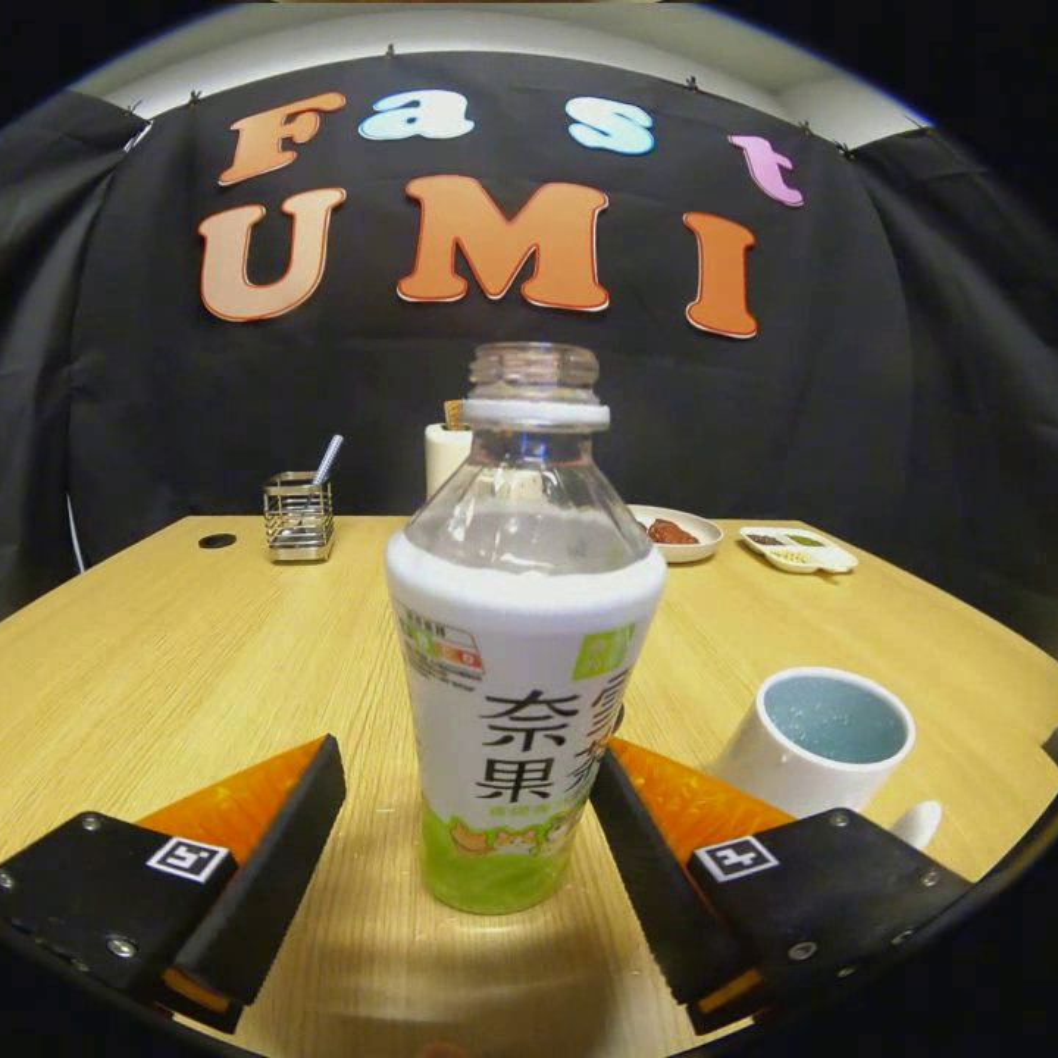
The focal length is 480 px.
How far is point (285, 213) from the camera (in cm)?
58.1
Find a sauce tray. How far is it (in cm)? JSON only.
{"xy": [800, 550], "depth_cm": 52.7}
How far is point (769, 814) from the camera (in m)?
0.083
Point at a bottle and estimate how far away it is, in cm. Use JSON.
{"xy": [523, 645], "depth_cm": 8.3}
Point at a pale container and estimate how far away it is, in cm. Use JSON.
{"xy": [448, 451], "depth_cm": 43.4}
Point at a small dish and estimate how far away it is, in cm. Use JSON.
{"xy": [673, 531], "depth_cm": 59.6}
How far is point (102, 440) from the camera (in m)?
0.696
